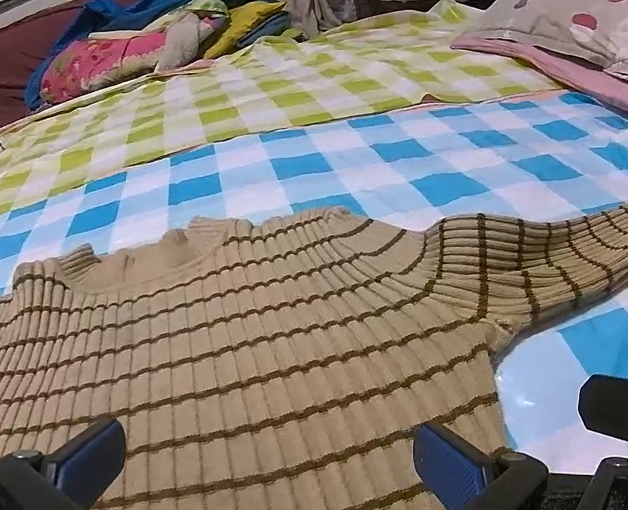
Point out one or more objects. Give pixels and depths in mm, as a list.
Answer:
- striped sweater (240, 342): 271 mm
- bed (396, 154): 527 mm

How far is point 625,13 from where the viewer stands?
0.631 metres

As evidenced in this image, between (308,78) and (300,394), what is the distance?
2.347 feet

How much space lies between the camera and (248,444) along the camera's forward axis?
21.1 cm

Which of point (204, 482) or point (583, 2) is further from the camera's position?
point (583, 2)

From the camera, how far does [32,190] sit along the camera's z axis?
0.614 meters

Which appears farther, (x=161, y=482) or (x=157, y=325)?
(x=157, y=325)

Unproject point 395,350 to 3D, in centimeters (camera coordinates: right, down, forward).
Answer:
(4.2, 4.8, 24.6)

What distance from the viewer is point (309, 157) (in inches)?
21.39

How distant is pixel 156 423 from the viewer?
227 millimetres

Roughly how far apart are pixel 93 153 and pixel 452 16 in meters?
1.082

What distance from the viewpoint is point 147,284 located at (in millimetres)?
353

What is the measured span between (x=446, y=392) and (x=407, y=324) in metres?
0.051

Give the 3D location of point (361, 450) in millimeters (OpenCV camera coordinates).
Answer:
(22, 85, 202)

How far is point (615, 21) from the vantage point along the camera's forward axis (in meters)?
0.632

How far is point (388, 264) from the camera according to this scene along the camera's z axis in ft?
1.029

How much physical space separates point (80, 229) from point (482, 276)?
0.405 metres

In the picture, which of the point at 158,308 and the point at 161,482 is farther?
the point at 158,308
